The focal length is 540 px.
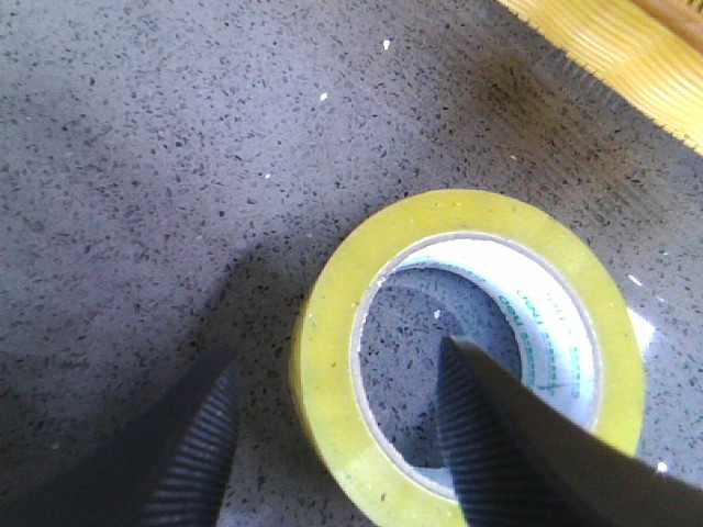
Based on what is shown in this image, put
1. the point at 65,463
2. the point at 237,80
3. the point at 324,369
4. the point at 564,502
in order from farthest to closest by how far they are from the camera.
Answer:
the point at 237,80, the point at 65,463, the point at 324,369, the point at 564,502

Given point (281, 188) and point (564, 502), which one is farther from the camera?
point (281, 188)

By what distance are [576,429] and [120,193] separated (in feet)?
0.654

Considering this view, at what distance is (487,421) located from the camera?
3.55 inches

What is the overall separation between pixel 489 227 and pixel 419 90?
0.303ft

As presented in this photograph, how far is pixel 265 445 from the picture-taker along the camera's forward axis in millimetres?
211

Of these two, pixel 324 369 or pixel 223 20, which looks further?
pixel 223 20

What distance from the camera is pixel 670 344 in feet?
0.807

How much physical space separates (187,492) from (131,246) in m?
0.157

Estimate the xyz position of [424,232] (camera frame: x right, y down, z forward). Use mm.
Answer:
(25, -2, 189)

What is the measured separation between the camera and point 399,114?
25.2 cm

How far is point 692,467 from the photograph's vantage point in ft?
0.768

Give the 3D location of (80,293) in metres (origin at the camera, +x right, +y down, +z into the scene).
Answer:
(-0.107, 0.021, 0.213)

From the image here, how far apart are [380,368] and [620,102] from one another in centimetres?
17.6

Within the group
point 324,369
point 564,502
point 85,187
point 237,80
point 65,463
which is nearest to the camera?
point 564,502

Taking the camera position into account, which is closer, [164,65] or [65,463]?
[65,463]

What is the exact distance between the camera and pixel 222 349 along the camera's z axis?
0.114m

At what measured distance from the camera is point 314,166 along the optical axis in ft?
0.786

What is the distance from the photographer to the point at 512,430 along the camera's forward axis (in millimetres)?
81

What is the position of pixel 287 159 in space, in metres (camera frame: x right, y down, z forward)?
(-0.029, -0.035, 0.239)

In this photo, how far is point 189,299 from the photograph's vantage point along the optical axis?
0.219 meters

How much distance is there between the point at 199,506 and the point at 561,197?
0.215 m

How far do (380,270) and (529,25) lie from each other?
167mm
